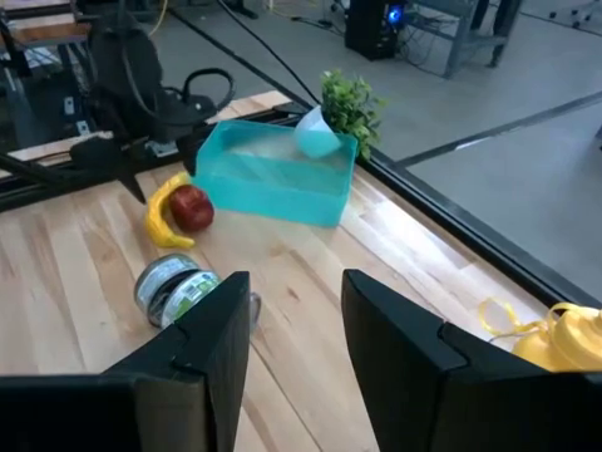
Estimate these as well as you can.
Is the spot at pixel (305, 160) further back in the scene than the spot at pixel (6, 163)?
A: Yes
B: No
-> A: Yes
Any idea how far the spot at pixel (464, 26) is from the spot at pixel (6, 163)?
A: 122.5 cm
B: 204.9 cm
C: 342.8 cm
D: 573.6 cm
-> C: 342.8 cm
Depth estimate for the spot at pixel (464, 26), please.
A: 70.5 cm
B: 320.3 cm
C: 33.1 cm
D: 150.3 cm
-> B: 320.3 cm
